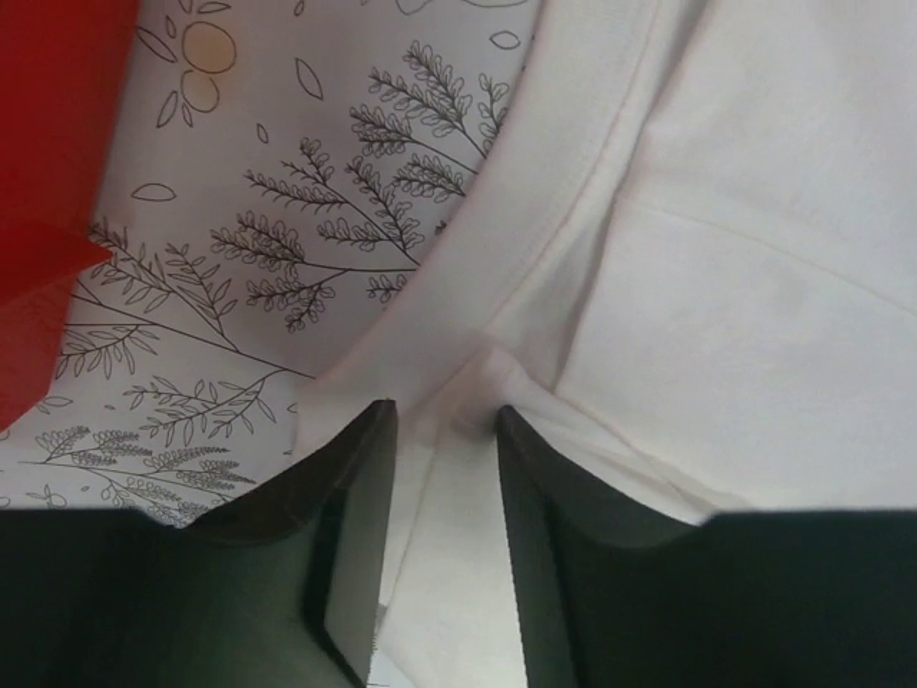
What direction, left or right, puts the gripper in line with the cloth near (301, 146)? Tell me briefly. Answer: Left.
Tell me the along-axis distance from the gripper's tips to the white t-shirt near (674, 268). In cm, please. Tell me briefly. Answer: 2.8 cm.
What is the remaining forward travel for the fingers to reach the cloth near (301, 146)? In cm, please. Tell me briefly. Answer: 4.6 cm ahead.
